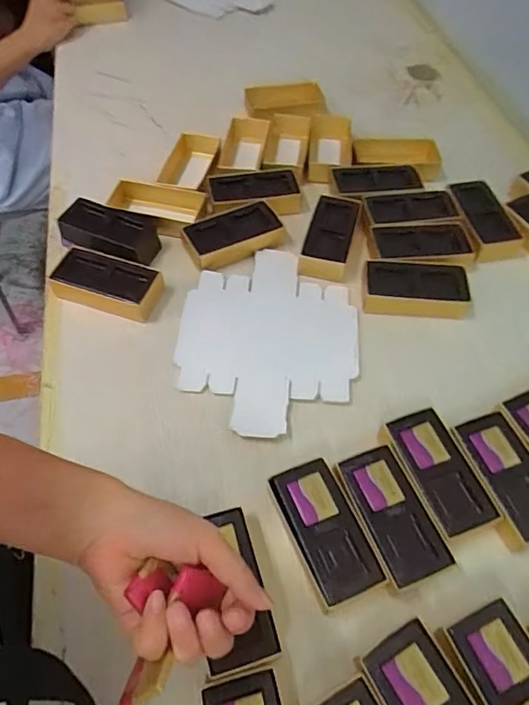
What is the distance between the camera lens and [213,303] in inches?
23.20

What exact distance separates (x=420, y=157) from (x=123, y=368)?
49.5cm

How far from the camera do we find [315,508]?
1.423 ft

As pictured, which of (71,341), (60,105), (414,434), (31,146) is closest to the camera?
(414,434)

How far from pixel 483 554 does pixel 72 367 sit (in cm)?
42.9

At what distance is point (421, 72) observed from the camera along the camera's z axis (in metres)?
0.847

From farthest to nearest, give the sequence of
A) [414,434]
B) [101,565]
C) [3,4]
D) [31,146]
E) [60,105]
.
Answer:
[3,4]
[31,146]
[60,105]
[414,434]
[101,565]

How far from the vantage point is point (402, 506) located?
1.445ft

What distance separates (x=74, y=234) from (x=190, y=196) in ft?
0.490

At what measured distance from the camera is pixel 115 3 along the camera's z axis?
0.925 meters

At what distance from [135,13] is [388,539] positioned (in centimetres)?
101.3

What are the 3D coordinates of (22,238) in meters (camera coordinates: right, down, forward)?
(-0.773, -0.363, 1.666)

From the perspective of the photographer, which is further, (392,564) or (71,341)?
(71,341)

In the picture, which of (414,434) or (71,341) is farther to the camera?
(71,341)

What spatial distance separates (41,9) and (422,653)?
1.072 metres

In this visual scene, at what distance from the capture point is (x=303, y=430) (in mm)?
509

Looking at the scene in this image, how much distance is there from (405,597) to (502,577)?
85 mm

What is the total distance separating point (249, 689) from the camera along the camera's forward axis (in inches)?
14.43

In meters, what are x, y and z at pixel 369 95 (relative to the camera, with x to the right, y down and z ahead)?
(0.168, -0.411, 0.832)

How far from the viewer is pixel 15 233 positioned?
165.4cm

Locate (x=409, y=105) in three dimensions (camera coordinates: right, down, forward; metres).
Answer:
(0.224, -0.381, 0.803)

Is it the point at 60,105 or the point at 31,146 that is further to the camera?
the point at 31,146

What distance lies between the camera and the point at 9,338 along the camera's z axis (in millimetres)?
1413
